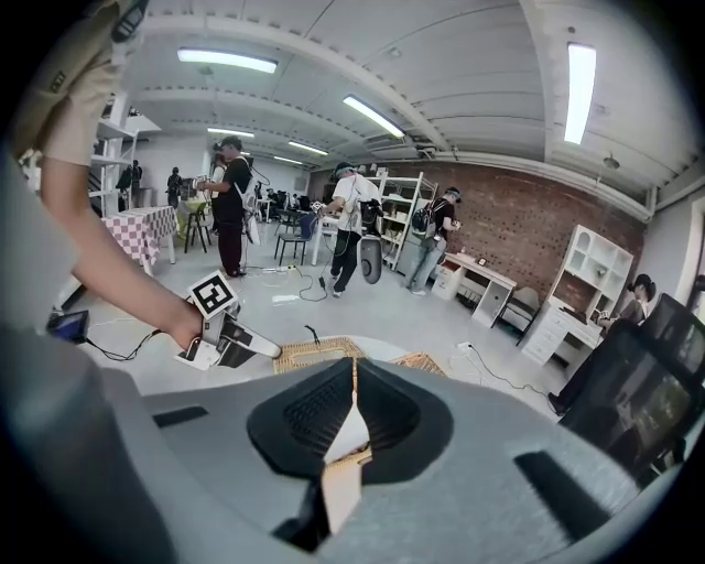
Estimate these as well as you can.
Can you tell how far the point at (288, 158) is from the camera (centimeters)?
475
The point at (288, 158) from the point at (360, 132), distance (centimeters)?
284
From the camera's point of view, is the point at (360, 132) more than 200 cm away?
yep
